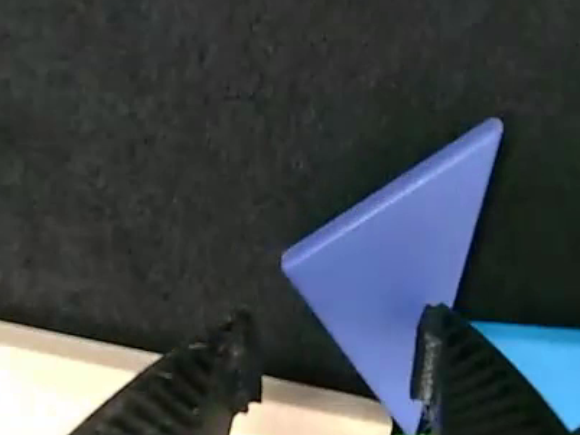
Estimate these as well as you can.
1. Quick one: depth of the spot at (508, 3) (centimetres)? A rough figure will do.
12 cm
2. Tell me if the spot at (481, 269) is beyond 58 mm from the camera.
Yes
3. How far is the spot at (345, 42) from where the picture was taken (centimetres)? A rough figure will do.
12 cm
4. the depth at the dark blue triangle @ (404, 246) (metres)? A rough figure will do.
0.13 m
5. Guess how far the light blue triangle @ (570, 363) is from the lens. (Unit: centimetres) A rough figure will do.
13 cm
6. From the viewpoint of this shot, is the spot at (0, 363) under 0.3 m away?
Yes
